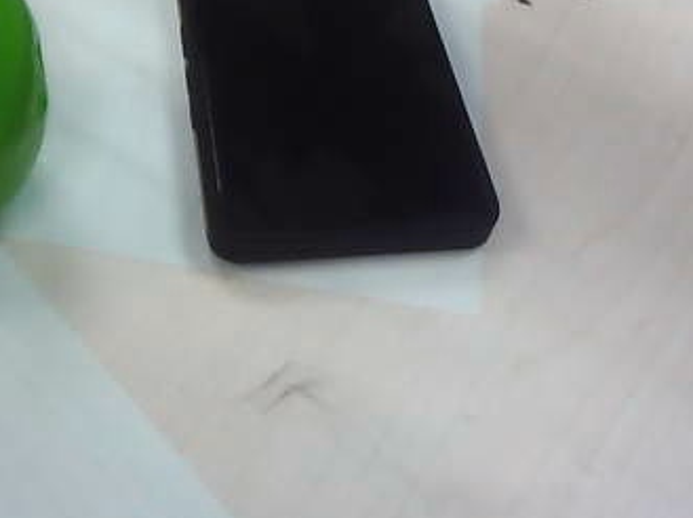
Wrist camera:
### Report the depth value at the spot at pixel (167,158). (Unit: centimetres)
About 26.5 centimetres

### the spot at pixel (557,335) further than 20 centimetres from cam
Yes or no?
Yes

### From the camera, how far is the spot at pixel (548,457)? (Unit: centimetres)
About 23.4 centimetres

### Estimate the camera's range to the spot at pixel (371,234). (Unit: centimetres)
About 25.2 centimetres

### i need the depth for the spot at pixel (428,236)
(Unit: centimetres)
About 25.6 centimetres

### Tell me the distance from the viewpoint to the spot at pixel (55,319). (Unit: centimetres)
About 23.2 centimetres

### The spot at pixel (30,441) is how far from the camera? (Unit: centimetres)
About 21.5 centimetres

